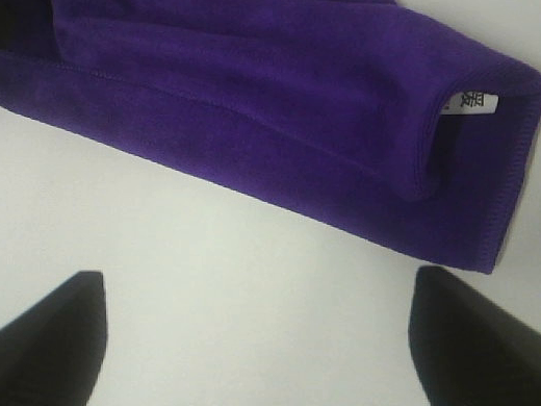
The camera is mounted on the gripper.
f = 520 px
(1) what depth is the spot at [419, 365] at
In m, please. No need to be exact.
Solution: 0.12 metres
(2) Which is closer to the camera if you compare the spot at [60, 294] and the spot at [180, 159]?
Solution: the spot at [60, 294]
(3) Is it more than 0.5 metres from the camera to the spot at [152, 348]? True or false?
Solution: false
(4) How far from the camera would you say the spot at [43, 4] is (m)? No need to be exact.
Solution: 0.30 metres
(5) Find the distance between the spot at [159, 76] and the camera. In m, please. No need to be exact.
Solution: 0.28 metres
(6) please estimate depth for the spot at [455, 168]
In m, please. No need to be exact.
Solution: 0.24 metres
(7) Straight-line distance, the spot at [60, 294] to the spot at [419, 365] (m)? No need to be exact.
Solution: 0.08 metres
